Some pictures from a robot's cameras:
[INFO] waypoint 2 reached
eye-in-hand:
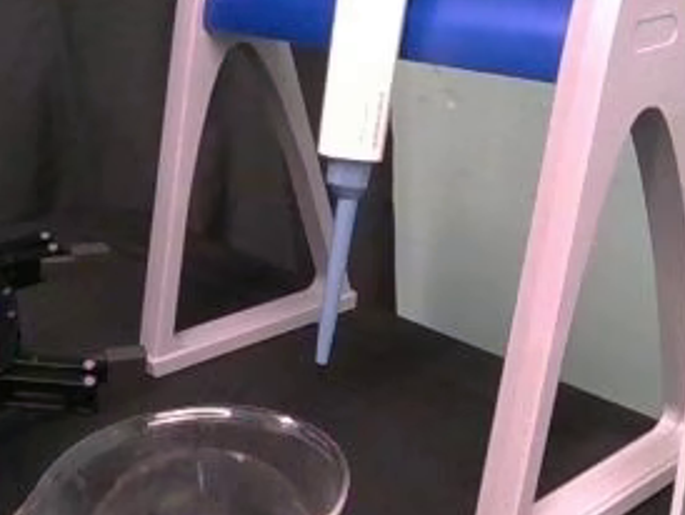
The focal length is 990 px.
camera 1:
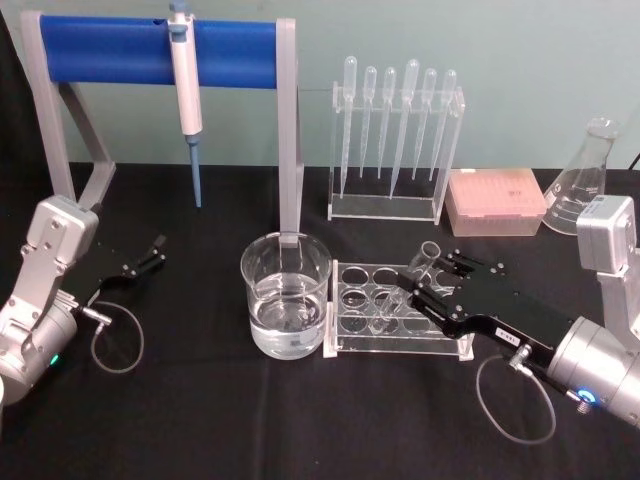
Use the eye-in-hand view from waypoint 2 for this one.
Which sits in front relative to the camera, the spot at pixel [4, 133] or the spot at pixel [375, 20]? The spot at pixel [375, 20]
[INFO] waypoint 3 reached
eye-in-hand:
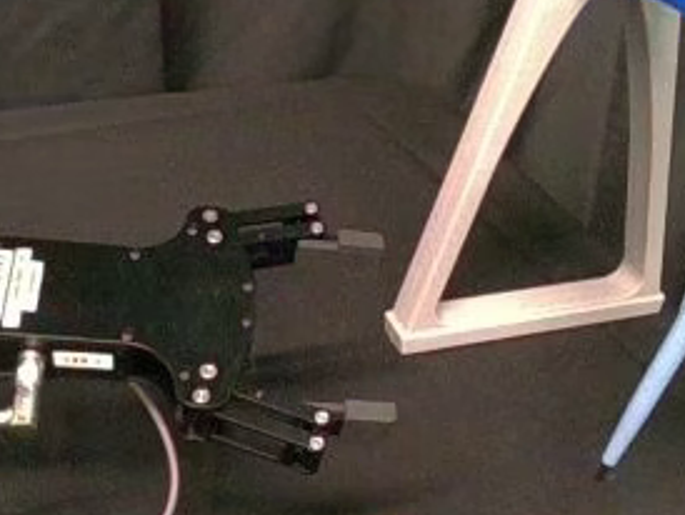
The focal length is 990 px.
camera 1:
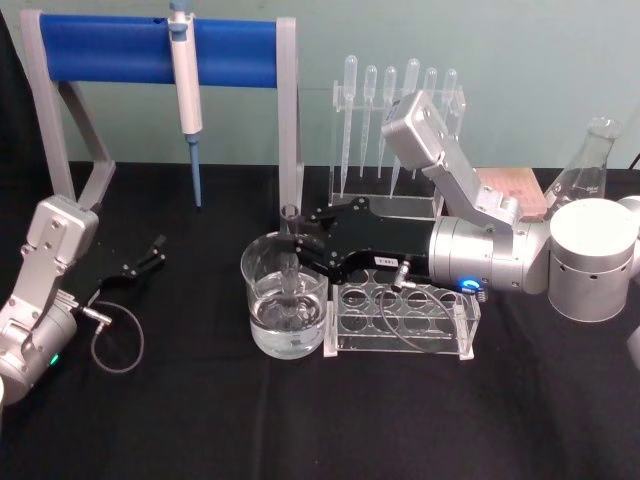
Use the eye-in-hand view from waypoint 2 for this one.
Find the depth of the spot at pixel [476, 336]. 40.7 inches
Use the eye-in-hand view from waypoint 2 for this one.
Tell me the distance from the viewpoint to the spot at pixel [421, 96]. 39.6 inches
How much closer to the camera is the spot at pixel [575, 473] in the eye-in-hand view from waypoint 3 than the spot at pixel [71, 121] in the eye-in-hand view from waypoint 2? 17.5 inches
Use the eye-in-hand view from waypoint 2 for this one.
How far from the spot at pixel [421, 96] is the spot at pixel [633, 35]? 25.1 inches
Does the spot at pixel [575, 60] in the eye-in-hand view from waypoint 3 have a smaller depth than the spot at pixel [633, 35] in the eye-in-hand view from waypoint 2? Nope
